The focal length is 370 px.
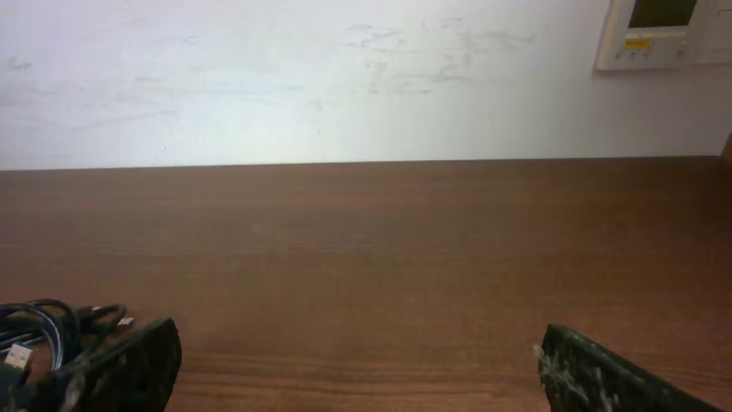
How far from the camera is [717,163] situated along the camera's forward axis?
0.572 meters

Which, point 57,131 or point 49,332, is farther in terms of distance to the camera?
point 57,131

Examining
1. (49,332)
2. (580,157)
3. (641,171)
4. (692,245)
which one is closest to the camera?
(49,332)

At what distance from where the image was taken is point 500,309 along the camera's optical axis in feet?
1.072

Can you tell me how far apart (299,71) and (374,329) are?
0.404 meters

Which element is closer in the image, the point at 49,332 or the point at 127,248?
the point at 49,332

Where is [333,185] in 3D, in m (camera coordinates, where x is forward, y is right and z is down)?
(0.548, -0.043, -0.028)

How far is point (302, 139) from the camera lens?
60.9 cm

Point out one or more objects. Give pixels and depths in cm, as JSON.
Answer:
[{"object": "small white panel", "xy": [670, 32], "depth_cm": 50.9}]

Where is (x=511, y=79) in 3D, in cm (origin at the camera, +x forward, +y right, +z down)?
(55.4, 22.4, -18.8)

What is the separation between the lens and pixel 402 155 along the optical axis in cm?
61.8

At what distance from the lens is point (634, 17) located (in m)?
0.500

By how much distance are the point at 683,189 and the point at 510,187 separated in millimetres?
230

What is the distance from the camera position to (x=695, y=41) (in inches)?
20.26

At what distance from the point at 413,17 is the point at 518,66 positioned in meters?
0.172

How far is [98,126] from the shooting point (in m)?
0.606

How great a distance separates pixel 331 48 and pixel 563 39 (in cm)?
33.2

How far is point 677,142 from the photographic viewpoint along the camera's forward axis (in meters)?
0.593
